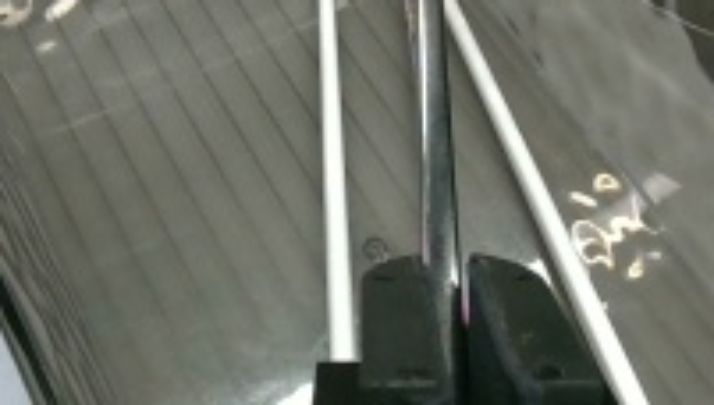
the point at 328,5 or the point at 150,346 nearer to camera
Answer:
the point at 150,346
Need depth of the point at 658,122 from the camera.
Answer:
20 cm
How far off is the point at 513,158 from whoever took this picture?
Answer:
22 cm
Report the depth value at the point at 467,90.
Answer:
23 cm
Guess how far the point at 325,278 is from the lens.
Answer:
20 cm
